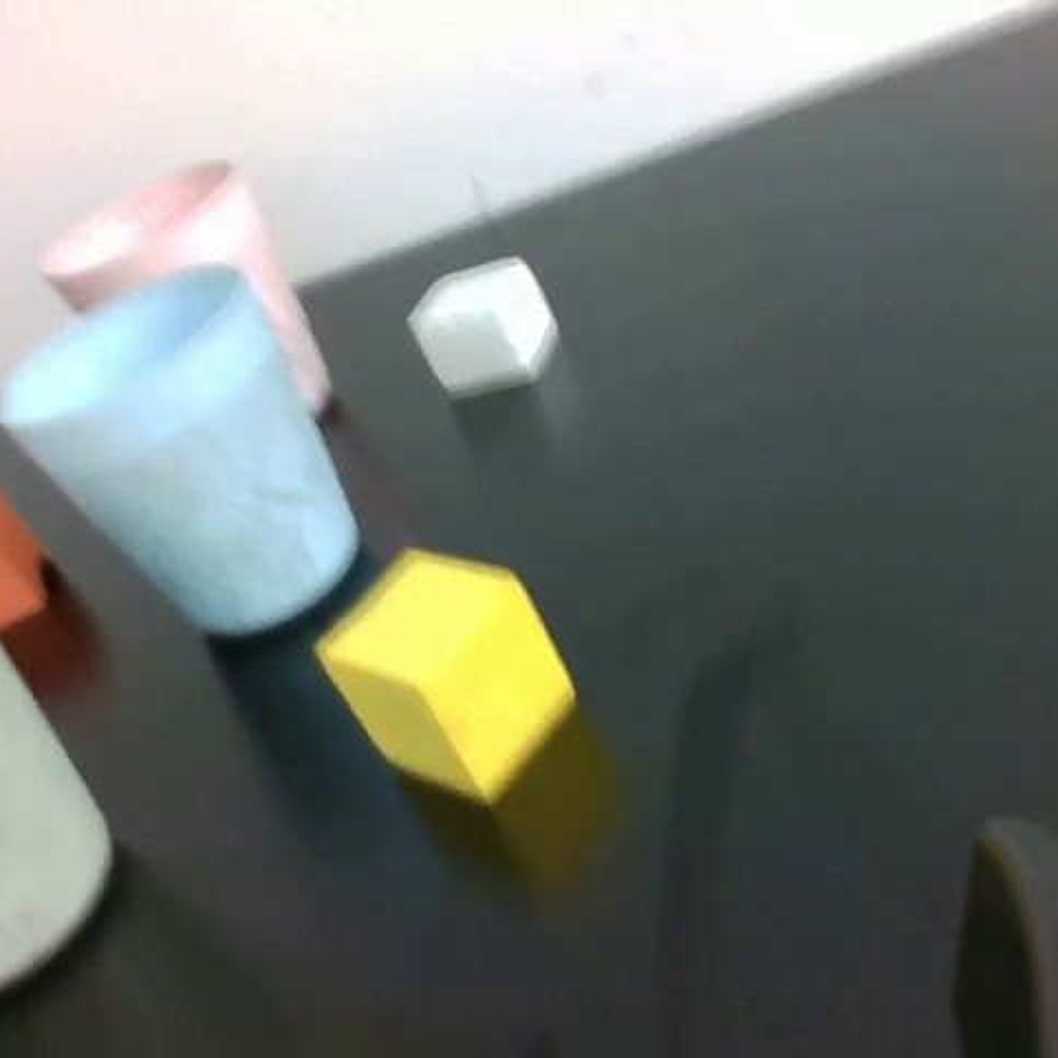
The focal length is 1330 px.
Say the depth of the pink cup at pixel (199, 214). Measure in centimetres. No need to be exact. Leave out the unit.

42

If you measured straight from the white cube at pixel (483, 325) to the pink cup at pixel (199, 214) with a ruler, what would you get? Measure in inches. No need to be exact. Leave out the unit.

4

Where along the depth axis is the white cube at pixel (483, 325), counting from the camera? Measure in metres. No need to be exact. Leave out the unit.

0.40

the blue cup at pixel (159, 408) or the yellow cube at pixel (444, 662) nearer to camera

yellow cube

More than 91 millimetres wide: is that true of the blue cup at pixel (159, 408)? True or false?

false

